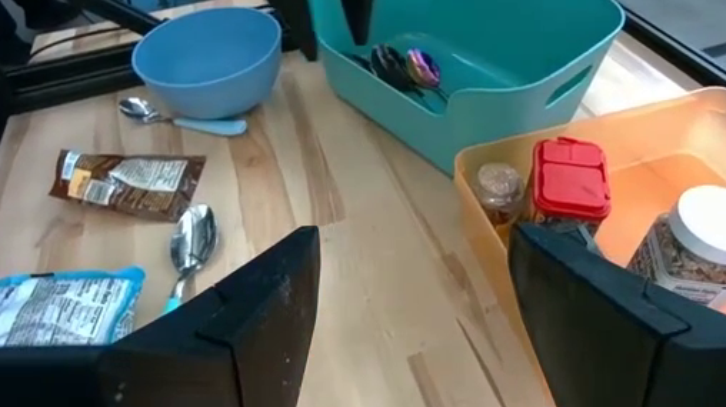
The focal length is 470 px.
Q1. Would shifting the white-lidded jar near (705, 240) to the left, in the camera's view, reduce its clearance from the red-capped jar near (569, 196)?
A1. Yes.

Q2. Listing them left to right as the camera sees them, which should I name first, the white-lidded jar near (705, 240) or the red-capped jar near (569, 196)?
A2. The red-capped jar.

